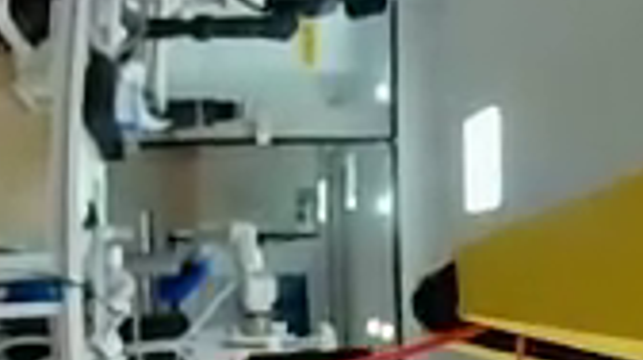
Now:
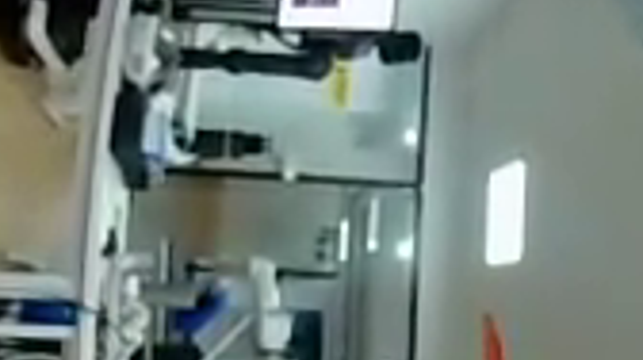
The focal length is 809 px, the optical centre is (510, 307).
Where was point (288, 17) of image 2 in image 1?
out of view
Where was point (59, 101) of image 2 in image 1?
[29, 83]
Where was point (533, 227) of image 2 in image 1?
[512, 171]
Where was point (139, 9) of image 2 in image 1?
out of view
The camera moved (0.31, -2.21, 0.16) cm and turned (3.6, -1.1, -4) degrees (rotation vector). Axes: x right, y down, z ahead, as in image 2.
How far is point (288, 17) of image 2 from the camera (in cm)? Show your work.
Same point in image 1: out of view, so can't triangulate
Depth ≈ 219.5 cm
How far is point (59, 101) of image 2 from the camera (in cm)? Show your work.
Same point in image 1: (29, 83)
Lens distortion: too large to triangulate
Depth ≈ 333.9 cm
